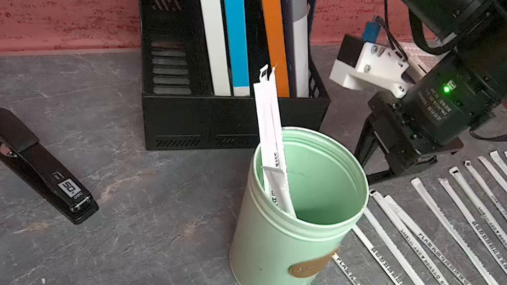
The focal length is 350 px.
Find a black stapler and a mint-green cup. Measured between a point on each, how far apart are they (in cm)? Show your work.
Black stapler: at (21, 151), depth ≈ 37.9 cm
Mint-green cup: at (277, 241), depth ≈ 29.6 cm
Difference in the image plane ≈ 28.8 cm
Depth difference = 37.9 - 29.6 = 8.3 cm
Straight-line distance = √(difference in the image plane² + depth difference²) = √(28.8² + 8.3²) = 30.0 cm
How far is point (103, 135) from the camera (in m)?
0.48
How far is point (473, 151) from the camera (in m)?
0.63
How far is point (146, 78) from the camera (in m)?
0.43
